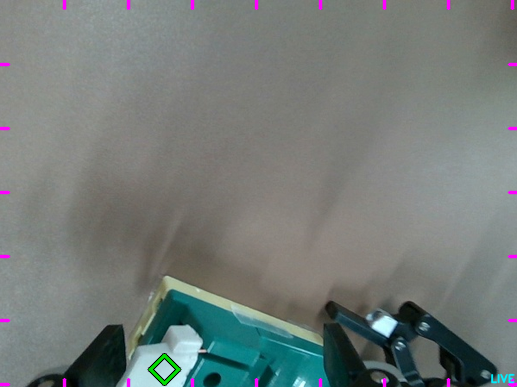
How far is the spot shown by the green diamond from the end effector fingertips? 0.035 m
